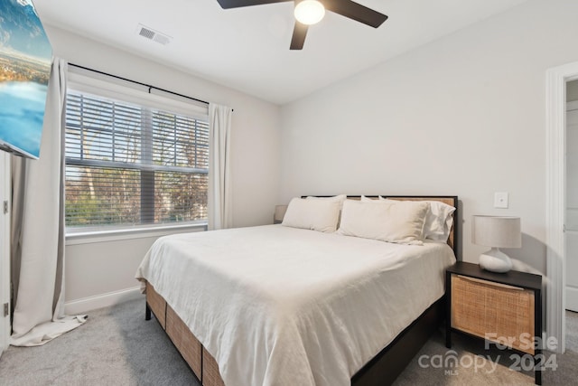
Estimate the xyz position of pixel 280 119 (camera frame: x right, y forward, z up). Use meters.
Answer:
(-0.15, 4.17, 1.26)

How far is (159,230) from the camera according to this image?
2.87m

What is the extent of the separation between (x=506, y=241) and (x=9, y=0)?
308 centimetres

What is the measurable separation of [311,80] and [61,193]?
3.00m

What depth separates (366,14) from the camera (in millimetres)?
1677

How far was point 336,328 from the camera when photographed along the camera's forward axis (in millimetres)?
1025

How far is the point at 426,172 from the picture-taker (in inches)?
96.1

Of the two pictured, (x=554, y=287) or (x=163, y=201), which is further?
(x=163, y=201)

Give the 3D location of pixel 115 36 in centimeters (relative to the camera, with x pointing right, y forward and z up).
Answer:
(-168, 235, 151)

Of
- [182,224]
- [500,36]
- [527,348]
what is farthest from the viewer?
[182,224]

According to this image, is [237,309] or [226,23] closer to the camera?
[237,309]

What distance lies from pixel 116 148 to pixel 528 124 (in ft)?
12.5

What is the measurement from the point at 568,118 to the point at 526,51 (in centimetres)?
130

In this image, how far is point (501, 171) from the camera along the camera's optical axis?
2.00 m

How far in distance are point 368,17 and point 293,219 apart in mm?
2057

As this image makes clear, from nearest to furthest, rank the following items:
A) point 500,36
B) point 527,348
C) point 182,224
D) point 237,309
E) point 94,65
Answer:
point 237,309, point 527,348, point 500,36, point 94,65, point 182,224

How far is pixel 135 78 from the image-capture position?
8.72 feet

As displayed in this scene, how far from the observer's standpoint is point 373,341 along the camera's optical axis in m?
1.19

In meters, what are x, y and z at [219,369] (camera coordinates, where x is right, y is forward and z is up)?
(-0.31, 1.08, -0.79)

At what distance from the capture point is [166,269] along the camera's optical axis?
177 centimetres

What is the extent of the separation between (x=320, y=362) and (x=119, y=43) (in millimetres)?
3236

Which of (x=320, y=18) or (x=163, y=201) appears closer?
(x=320, y=18)

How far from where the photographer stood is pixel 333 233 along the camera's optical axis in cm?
250
